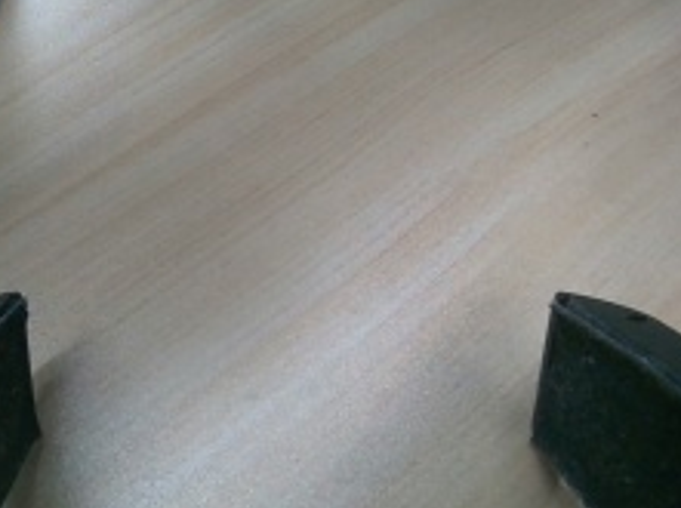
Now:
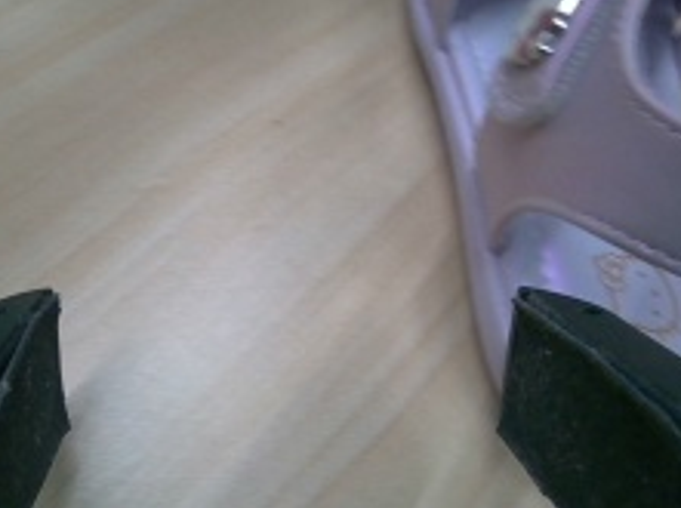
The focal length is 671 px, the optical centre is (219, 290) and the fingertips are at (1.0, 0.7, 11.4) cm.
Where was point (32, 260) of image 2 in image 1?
[341, 253]
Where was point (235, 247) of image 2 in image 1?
[566, 254]
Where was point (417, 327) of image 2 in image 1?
out of view
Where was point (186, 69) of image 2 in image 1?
[485, 51]
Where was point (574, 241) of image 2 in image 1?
out of view
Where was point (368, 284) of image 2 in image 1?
out of view
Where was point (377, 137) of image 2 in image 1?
out of view
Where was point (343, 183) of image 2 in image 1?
out of view
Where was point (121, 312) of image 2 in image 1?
[443, 318]
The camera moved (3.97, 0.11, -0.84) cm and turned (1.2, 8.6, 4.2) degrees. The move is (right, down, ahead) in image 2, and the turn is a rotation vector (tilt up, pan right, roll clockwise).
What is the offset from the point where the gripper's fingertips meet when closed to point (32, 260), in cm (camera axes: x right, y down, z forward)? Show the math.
In image 1: (341, 253)
Lens distortion: small
Corrected for the turn = (341, 253) rotated by (-1.2, -8.6, -4.2) degrees = (237, 263)
Parallax in x = 237 - 32 = 205 px
Pixels from centre = 237 - 219 = 18 px
Depth = (focal length * move right - pixels from centre * move ahead) / parallax = (671 * 3.97 - 18 * (-0.84)) / 205 = (2663.87 - (-15.12)) / 205 = 2678.99 / 205 = 13.1 cm
Right of the camera = (x - centre x) * depth / focal length = (32 - 219) * 13.1 / 671 = -3.7 cm
Down from the camera = (y - centre y) * depth / focal length = (260 - 290) * 13.1 / 671 = -0.6 cm
From the fingertips = (right, down, depth) - fingertips = (-3.7, -0.6, 13.1) - (1.0, 0.7, 11.4) = (-4.7, -1.3, 1.7) cm
Would the fingertips close on that exact spot? no
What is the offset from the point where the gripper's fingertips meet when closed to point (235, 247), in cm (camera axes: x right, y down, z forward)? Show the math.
In image 1: (566, 254)
Lens distortion: small
Corrected for the turn = (566, 254) rotated by (-1.2, -8.6, -4.2) degrees = (444, 250)
Parallax in x = 444 - 235 = 209 px
Pixels from centre = 444 - 219 = 225 px
Depth = (focal length * move right - pixels from centre * move ahead) / parallax = (671 * 3.97 - 225 * (-0.84)) / 209 = (2663.87 - (-189)) / 209 = 2852.87 / 209 = 13.7 cm
Right of the camera = (x - centre x) * depth / focal length = (235 - 219) * 13.7 / 671 = 0.3 cm
Down from the camera = (y - centre y) * depth / focal length = (247 - 290) * 13.7 / 671 = -0.9 cm
From the fingertips = (right, down, depth) - fingertips = (0.3, -0.9, 13.7) - (1.0, 0.7, 11.4) = (-0.7, -1.6, 2.3) cm
Would the fingertips close on that exact spot? no
